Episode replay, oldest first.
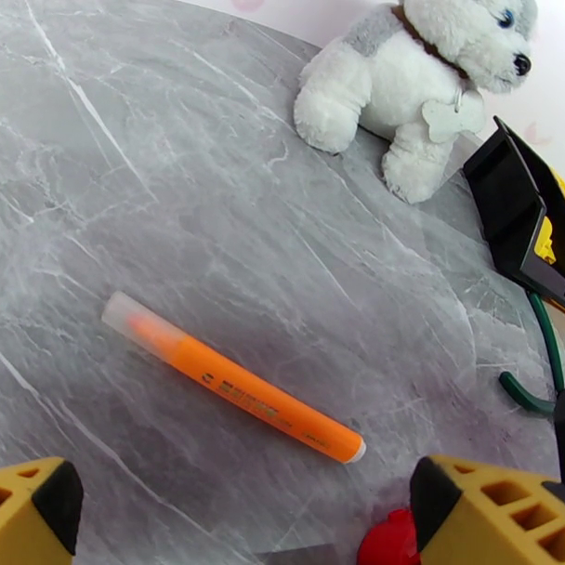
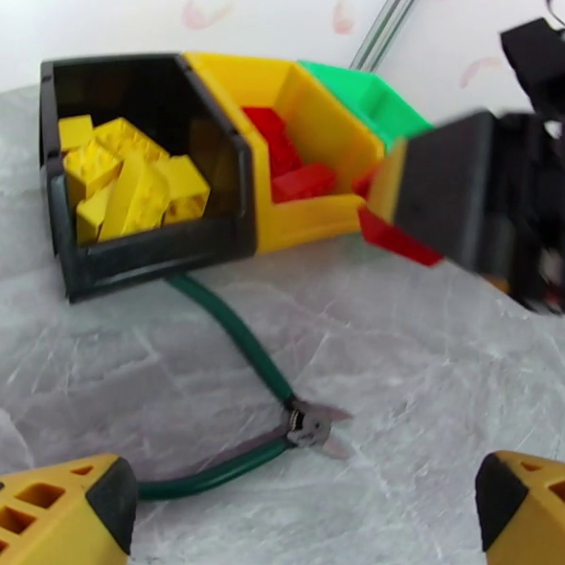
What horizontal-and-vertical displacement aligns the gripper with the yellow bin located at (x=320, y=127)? 0.9 cm right, 5.1 cm up.
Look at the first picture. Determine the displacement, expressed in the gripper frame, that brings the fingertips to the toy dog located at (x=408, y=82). 11.0 cm right, 10.9 cm up, 20.7 cm forward.
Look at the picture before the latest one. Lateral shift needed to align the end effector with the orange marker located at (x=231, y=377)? 0.9 cm left.
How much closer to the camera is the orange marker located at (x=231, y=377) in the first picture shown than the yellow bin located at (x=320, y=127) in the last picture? 17.7 cm.
